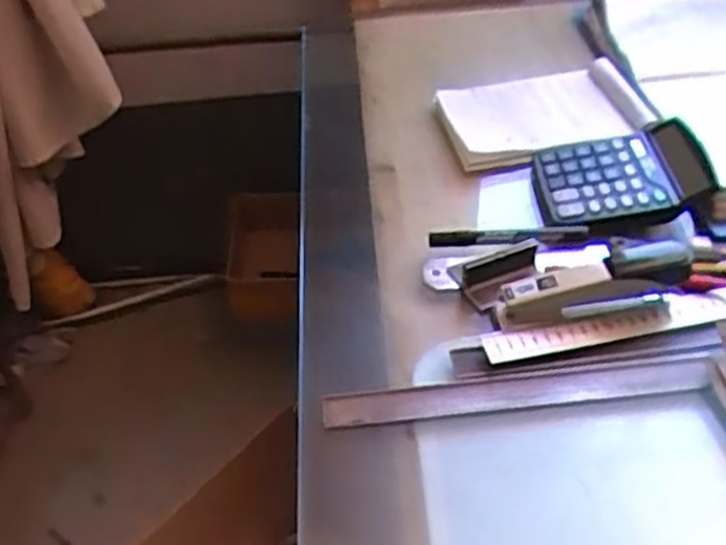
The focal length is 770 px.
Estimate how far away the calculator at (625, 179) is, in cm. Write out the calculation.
Edge pixels: (537, 203), (711, 162)
True size ≈ 17.9 cm
Size in pixels = √((711 - 537)² + (203 - 162)²) = 179 px
Depth = focal length · true size / size in pixels = 770 · 17.9 / 179 = 77.0 cm
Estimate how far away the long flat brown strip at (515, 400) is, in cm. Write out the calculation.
Edge pixels: (321, 414), (707, 373)
True size ≈ 29.3 cm
Size in pixels = √((707 - 321)² + (414 - 373)²) = 388 px
Depth = focal length · true size / size in pixels = 770 · 29.3 / 388 = 58.1 cm
